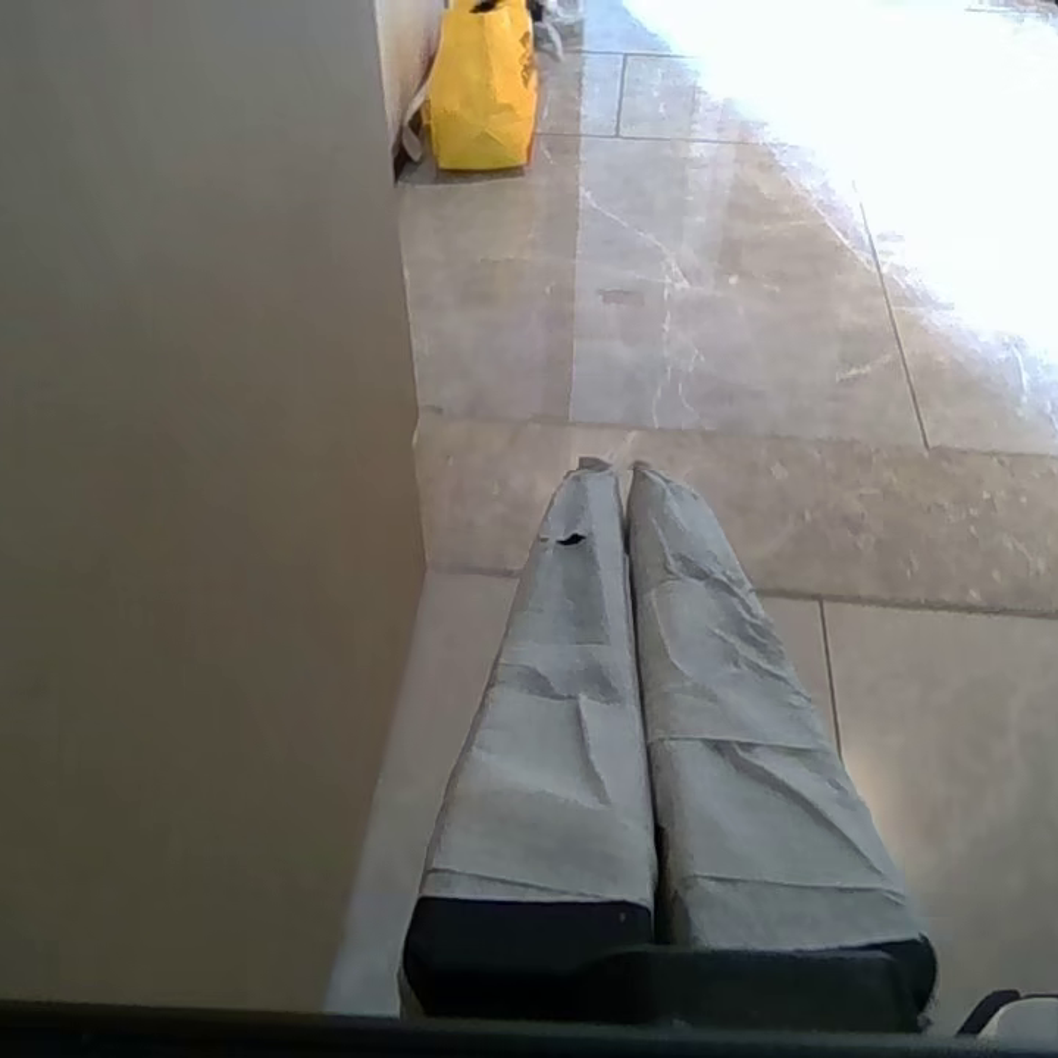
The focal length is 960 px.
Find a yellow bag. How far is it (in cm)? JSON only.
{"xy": [479, 93], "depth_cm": 153.9}
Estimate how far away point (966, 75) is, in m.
1.980
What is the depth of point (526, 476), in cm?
112.6
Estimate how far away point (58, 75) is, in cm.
30.3
